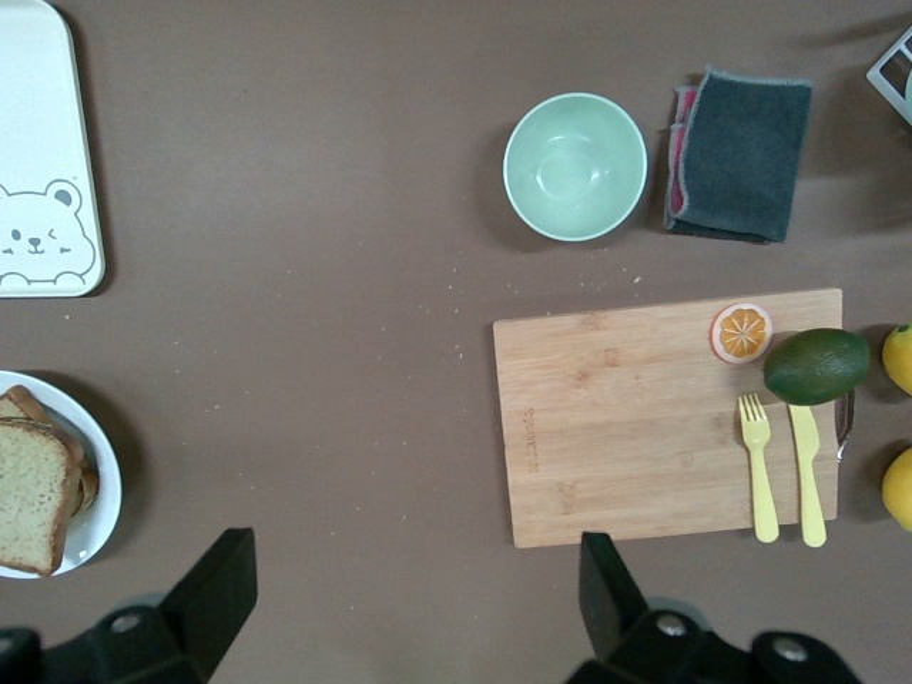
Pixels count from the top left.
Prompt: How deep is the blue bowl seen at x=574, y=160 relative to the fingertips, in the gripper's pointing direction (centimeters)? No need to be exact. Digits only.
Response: 36

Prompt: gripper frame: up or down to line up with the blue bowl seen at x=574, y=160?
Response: up

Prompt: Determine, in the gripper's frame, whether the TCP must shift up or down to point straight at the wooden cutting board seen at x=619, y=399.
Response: down

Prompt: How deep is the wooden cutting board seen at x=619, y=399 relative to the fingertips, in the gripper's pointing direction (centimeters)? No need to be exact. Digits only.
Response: 37

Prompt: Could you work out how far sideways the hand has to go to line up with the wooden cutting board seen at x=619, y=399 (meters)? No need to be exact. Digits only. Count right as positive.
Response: 0.17

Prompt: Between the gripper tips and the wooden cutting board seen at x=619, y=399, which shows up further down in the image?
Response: the gripper tips

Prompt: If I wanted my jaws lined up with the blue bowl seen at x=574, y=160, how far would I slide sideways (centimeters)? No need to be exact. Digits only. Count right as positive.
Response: 12

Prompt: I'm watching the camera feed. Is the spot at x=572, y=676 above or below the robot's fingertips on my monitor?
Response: below

